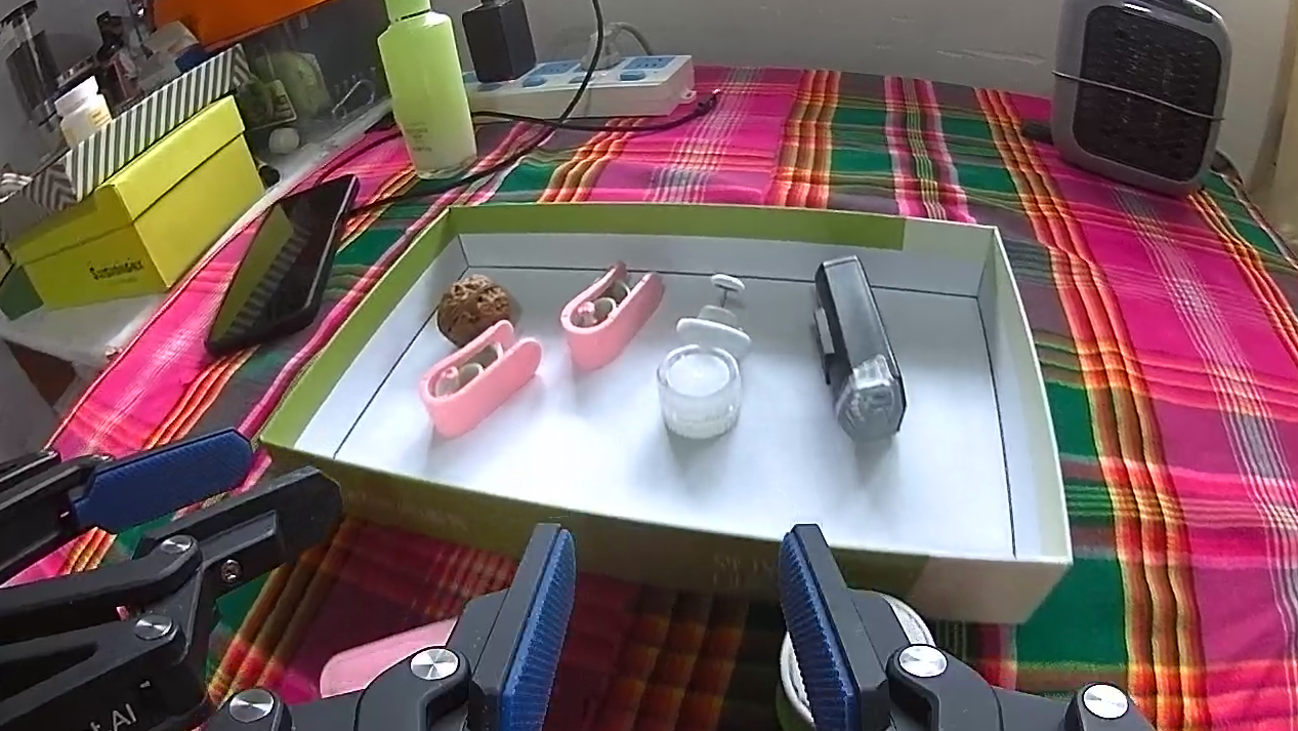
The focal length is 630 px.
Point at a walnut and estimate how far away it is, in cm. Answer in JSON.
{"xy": [474, 307], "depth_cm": 23.7}
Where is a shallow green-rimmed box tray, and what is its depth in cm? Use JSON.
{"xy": [1034, 578], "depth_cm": 12.8}
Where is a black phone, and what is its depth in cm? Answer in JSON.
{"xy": [281, 276], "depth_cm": 30.7}
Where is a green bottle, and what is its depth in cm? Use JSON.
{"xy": [424, 66], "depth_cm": 33.8}
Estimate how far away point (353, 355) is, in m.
0.223
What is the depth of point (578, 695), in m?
0.150
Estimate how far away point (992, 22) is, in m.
0.455
